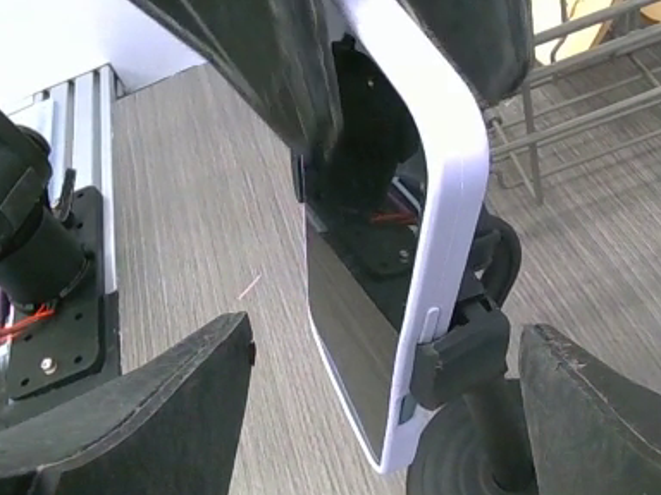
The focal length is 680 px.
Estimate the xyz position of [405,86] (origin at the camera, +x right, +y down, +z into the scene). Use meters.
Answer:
(0.013, -0.027, 0.115)

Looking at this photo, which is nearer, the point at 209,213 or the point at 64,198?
the point at 209,213

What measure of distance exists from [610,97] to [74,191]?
451 mm

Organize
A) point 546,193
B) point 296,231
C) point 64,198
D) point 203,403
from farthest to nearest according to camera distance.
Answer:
point 64,198
point 296,231
point 546,193
point 203,403

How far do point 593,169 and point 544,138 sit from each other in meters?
0.040

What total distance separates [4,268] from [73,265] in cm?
4.7

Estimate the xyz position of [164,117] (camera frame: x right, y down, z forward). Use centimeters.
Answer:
(-15.6, -12.3, 65.8)

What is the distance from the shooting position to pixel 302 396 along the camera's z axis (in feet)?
1.345

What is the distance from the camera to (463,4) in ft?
0.498

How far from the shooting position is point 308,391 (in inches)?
16.16

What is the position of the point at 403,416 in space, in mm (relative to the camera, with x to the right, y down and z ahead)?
(20, 46, 181)

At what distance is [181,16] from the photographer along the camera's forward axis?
5.40 inches

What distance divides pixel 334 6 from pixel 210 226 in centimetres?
42.0

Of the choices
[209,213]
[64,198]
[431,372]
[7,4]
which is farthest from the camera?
[7,4]

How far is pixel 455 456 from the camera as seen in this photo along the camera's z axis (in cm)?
33.7

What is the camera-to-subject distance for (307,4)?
4.55 inches

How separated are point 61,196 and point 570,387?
1.896 ft

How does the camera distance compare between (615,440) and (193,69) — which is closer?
(615,440)

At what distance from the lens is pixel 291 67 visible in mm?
120

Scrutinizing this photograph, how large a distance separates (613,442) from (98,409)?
2.70 inches

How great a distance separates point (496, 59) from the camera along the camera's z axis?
150mm

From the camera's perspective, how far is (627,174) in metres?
0.432

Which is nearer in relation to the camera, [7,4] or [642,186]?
[642,186]
